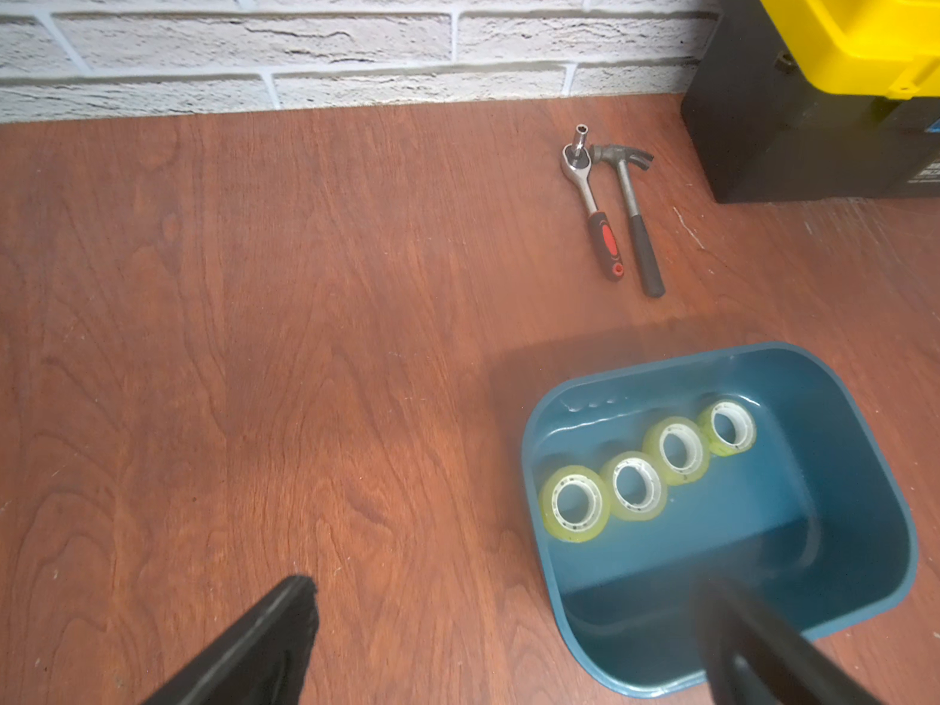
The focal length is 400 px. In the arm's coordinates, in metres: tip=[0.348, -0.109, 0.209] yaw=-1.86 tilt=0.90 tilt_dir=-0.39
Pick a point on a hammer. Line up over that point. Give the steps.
Hammer: pixel (618, 155)
Where the gripper would land: (471, 559)
Offset right in the picture ≈ 0.139 m
Offset up in the picture ≈ 0.353 m
Picture right, in the arm's axes = (cos(yaw), sin(yaw)) = (cos(-1.86), sin(-1.86)) = (-0.285, -0.958)
Picture up, in the arm's axes = (-sin(yaw), cos(yaw)) = (0.958, -0.285)
Move = offset right × picture right + offset up × picture up = 0.139 × (-0.285, -0.958) + 0.353 × (0.958, -0.285) = (0.299, -0.234) m
Target = tip + move = (0.348, -0.109) + (0.299, -0.234) = (0.647, -0.343) m
Length of the move = √(0.299² + (-0.234)²) = 0.380 m
Lined up to begin with (within 0.02 m)? 0.380 ≥ 0.02, so no
